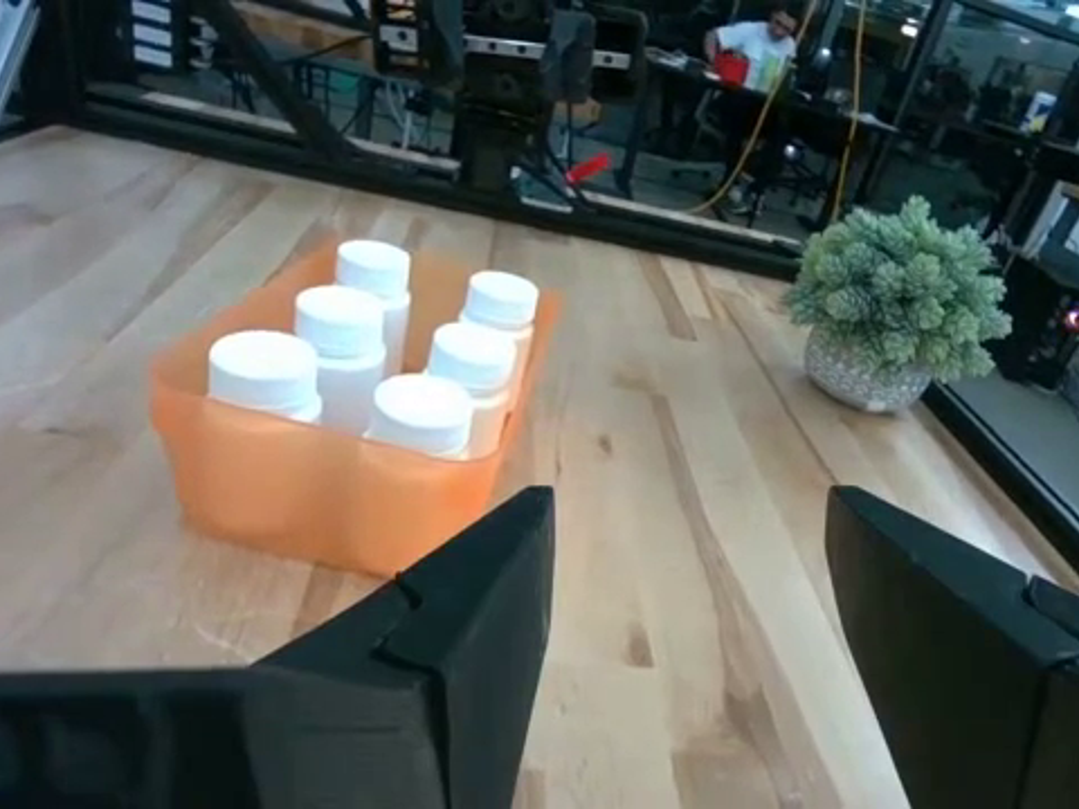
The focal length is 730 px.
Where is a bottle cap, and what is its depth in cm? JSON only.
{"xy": [475, 351], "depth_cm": 30.9}
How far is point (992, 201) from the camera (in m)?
3.369
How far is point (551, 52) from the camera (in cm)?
47.9
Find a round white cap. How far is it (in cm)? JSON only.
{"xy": [261, 360], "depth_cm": 26.9}
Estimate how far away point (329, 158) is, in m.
0.669
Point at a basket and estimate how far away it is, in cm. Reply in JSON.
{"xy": [295, 491], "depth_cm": 25.6}
